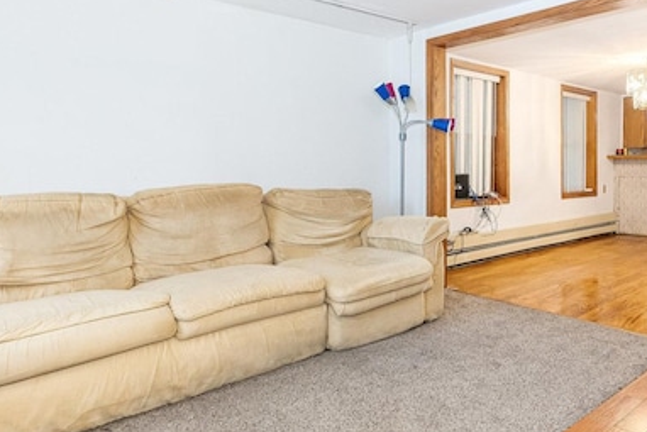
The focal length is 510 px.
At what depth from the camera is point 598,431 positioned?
2051 millimetres

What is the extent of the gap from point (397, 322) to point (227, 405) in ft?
3.86

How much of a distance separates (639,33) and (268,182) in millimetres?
3284

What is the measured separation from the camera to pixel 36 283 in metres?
2.59

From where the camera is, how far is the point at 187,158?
134 inches

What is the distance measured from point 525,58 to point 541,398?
374 cm

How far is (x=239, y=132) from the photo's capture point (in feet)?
11.8

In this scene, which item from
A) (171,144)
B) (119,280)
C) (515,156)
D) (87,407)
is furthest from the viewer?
(515,156)

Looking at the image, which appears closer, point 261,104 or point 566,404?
point 566,404

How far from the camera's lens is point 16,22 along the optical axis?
2793 millimetres

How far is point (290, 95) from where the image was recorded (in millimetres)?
3830

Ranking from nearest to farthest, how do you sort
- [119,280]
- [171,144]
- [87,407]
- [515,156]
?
[87,407] < [119,280] < [171,144] < [515,156]

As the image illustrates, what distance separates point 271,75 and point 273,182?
79 cm

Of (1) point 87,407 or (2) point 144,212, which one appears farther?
(2) point 144,212

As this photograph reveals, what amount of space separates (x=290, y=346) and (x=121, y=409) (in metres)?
0.83

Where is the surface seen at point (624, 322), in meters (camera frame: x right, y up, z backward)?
(2.01, -0.71, -3.30)

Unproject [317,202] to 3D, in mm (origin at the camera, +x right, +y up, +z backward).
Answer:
(-30, 108, -3634)

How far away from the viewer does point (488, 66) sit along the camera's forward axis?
5.21 metres

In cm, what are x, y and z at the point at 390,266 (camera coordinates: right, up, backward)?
(41, -30, -308)

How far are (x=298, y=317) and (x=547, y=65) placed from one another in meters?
4.16

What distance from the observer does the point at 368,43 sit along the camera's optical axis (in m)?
4.28

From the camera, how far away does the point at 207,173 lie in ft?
11.5

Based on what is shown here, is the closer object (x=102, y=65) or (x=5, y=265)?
(x=5, y=265)
